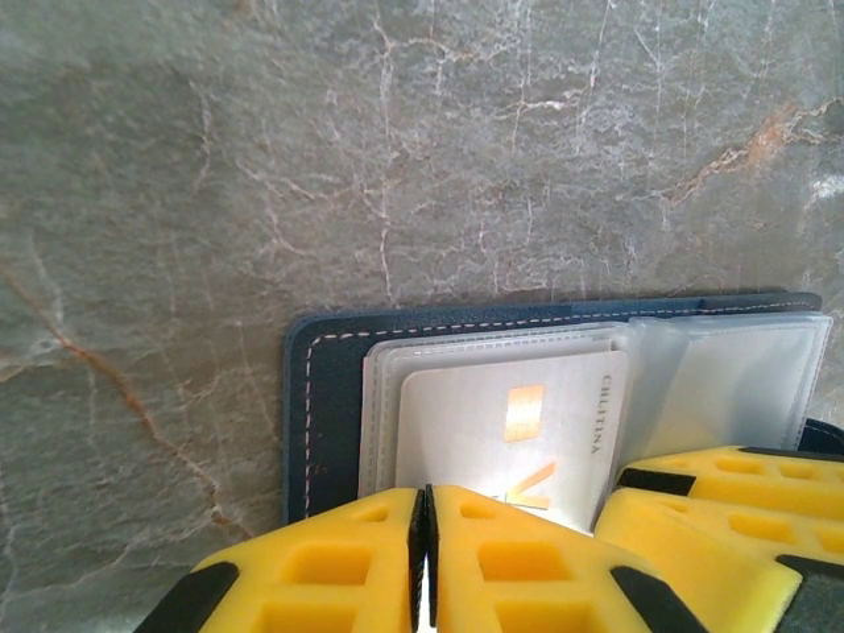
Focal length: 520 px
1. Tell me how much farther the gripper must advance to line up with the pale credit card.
Roughly 1.4 centimeters.
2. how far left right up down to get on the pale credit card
1.7 centimeters right and 0.9 centimeters up in the gripper's own frame.
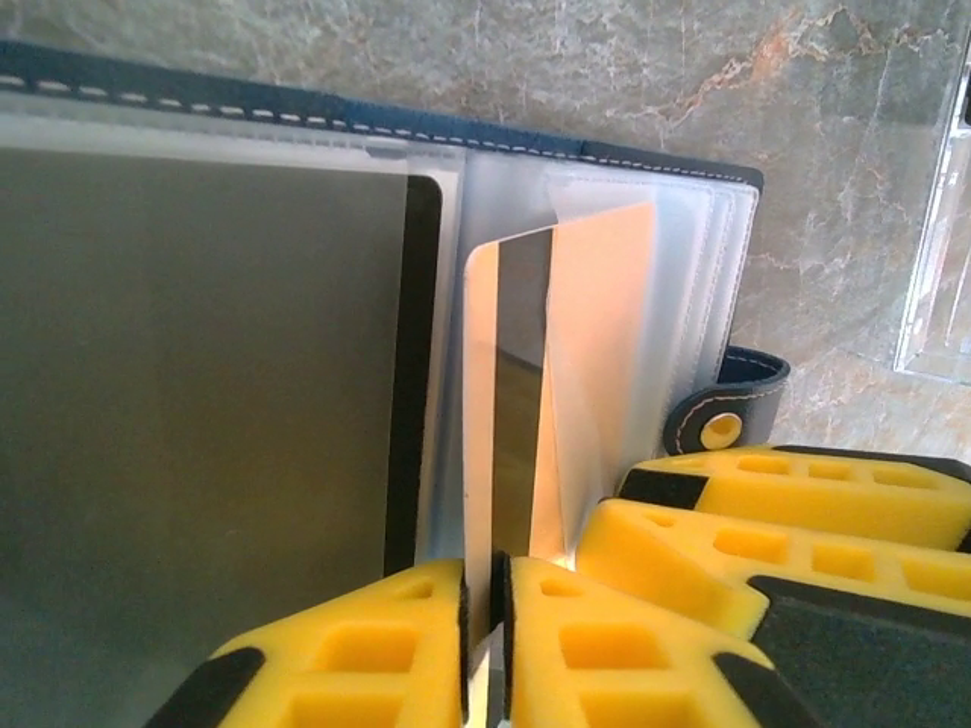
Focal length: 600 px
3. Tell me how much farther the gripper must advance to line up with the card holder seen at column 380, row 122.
Roughly 1.2 centimeters.
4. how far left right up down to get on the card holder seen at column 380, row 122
1.4 centimeters left and 6.7 centimeters up in the gripper's own frame.
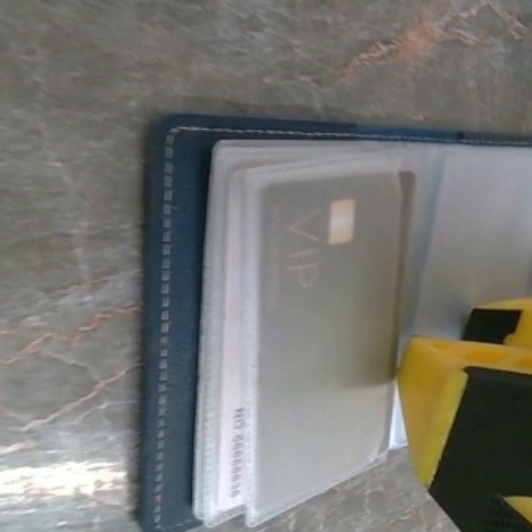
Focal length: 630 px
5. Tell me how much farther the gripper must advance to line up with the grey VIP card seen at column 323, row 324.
Roughly 7.3 centimeters.
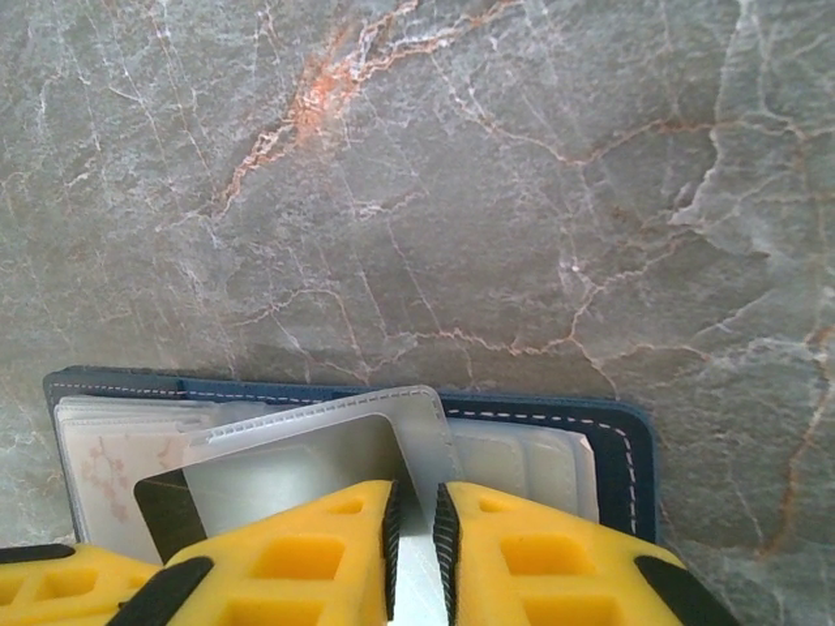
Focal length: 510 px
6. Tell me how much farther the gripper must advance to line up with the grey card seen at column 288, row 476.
Roughly 1.0 centimeters.
